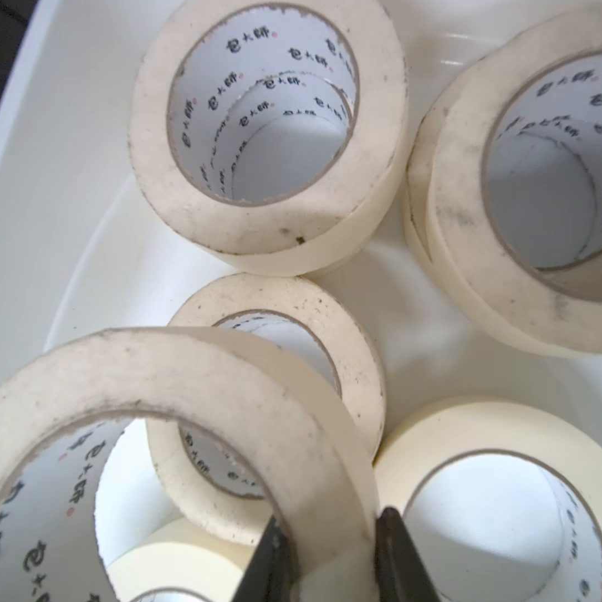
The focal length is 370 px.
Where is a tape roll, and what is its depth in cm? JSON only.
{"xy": [258, 57], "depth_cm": 17.5}
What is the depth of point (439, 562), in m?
0.18
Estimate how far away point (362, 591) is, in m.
0.08
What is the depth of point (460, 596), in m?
0.18
